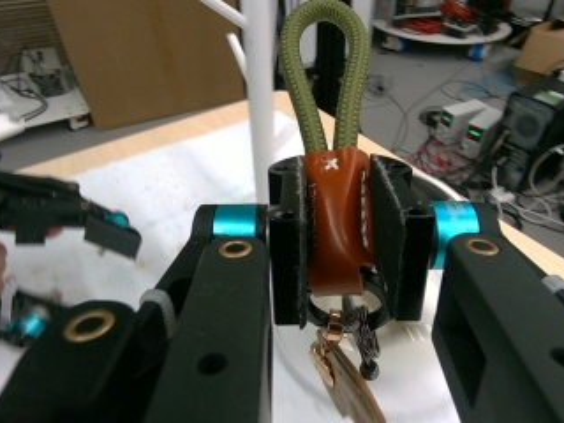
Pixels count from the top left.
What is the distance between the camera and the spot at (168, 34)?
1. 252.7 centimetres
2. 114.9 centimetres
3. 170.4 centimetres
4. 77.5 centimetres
3. 170.4 centimetres
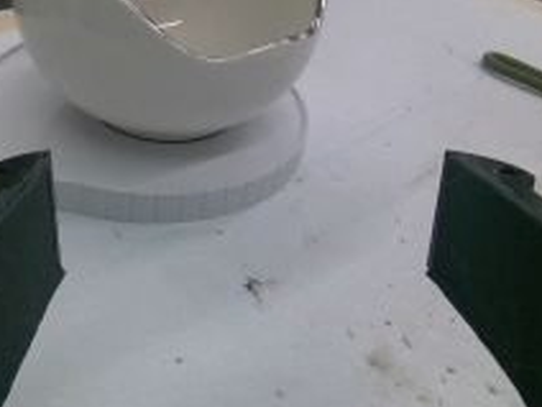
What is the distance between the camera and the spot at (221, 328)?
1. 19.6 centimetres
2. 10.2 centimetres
1. 19.6 centimetres
